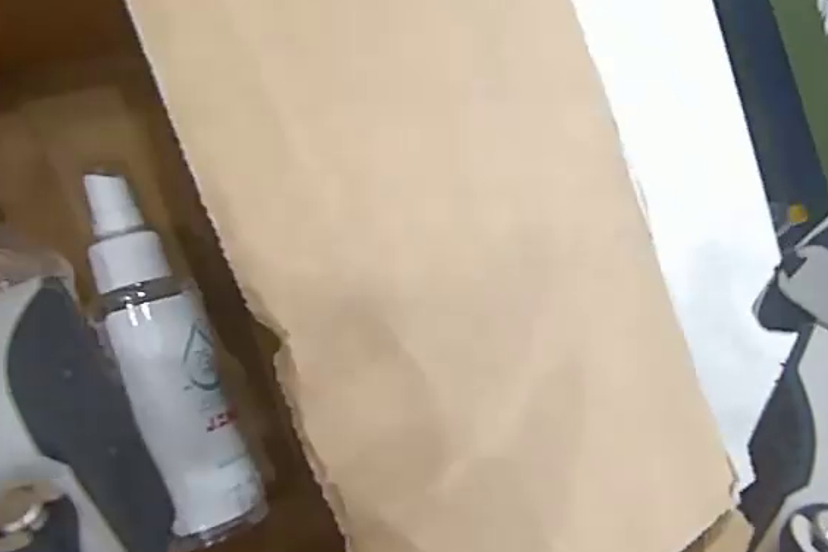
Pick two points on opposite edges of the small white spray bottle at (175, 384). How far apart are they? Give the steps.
True span ≈ 13.9 cm
Opposite edges: (94, 172), (231, 529)
Apparent span = √((231 - 94)² + (529 - 172)²) = 382 px
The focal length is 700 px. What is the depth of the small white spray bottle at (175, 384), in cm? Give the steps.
Depth = focal length · true span / apparent span = 700 · 13.9 / 382 = 25.5 cm
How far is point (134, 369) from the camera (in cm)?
24.8
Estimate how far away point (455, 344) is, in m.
0.18
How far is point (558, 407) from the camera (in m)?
0.19
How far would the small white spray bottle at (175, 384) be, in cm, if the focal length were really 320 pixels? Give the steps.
Depth = focal length · true span / apparent span = 320 · 13.9 / 382 = 11.6 cm
